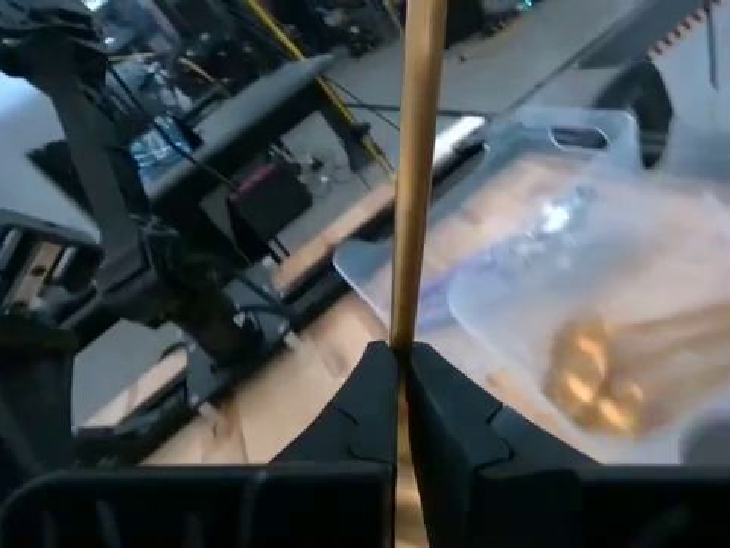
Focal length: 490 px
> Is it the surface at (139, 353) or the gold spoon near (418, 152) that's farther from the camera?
The surface at (139, 353)
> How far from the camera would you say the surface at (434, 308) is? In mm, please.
392 mm
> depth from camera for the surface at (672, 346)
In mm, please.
262 mm
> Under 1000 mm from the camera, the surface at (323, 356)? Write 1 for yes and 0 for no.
1
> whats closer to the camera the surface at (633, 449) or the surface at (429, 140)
The surface at (429, 140)
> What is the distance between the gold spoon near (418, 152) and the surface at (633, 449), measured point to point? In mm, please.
217 mm
